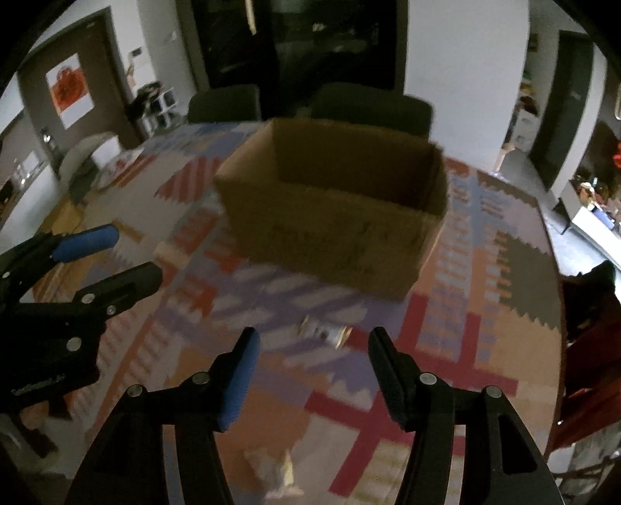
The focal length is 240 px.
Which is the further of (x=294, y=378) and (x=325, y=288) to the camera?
(x=325, y=288)

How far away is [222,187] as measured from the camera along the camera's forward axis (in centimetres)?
23.1

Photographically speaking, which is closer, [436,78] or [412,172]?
[412,172]

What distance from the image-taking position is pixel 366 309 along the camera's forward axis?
0.961ft

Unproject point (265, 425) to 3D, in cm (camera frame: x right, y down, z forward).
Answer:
(-5.4, 17.5, 22.1)

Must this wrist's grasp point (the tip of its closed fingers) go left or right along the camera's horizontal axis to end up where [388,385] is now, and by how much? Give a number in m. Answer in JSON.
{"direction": "right", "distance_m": 0.029}

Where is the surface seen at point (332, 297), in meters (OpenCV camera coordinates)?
(0.024, 0.039, 0.305)

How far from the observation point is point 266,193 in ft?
0.706

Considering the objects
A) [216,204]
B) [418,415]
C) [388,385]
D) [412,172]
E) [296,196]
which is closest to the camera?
[418,415]

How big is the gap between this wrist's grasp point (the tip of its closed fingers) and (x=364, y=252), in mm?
125

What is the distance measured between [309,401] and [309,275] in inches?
6.38

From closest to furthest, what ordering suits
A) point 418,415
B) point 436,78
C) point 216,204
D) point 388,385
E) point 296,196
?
point 418,415 → point 388,385 → point 296,196 → point 216,204 → point 436,78

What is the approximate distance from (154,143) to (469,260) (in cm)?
111.0

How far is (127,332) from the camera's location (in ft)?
0.946

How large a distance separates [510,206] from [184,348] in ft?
2.200

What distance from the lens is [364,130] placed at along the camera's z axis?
0.263 meters

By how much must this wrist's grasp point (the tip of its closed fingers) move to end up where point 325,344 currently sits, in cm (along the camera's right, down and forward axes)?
(1.2, 5.4, 14.2)

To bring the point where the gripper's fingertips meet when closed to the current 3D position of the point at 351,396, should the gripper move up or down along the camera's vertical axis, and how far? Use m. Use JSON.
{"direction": "down", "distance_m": 0.106}

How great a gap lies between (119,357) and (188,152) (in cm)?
60.5

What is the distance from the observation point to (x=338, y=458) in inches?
7.68

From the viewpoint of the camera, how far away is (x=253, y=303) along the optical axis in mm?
307

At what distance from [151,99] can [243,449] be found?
7.707ft

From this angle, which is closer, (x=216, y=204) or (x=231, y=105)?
(x=216, y=204)

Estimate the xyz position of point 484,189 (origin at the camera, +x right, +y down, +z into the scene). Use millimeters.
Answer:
(384, -176, 420)

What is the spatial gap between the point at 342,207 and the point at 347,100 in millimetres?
594

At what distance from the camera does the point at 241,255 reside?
1.162 feet

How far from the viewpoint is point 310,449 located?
0.203m
